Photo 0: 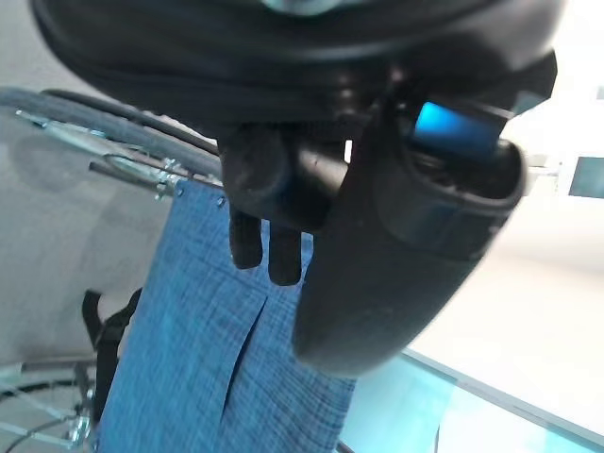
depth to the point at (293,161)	62 mm.
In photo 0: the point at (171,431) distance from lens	280 mm.
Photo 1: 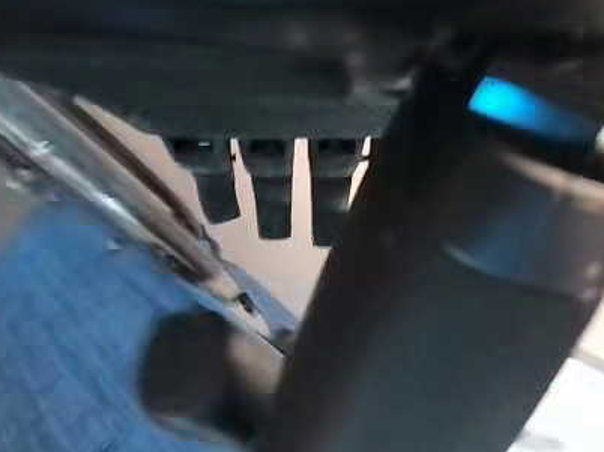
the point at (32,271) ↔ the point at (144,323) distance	141 mm.
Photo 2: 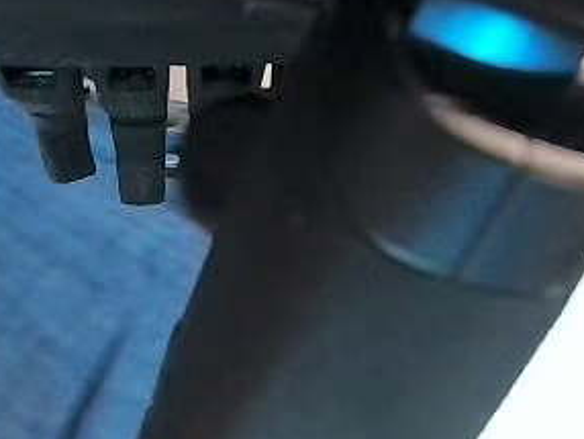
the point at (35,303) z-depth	312 mm.
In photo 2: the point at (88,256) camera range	302 mm.
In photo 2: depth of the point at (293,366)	56 mm.
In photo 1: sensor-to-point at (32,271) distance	373 mm.
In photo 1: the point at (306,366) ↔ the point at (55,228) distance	393 mm.
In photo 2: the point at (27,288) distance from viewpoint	318 mm.
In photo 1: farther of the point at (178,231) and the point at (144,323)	The point at (178,231).
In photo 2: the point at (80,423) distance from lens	278 mm.
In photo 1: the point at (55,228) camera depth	394 mm.
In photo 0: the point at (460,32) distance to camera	41 mm.
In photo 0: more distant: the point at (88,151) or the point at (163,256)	The point at (88,151).
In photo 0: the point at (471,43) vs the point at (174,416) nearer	The point at (471,43).
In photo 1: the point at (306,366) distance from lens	60 mm.
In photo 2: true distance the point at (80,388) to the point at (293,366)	258 mm.
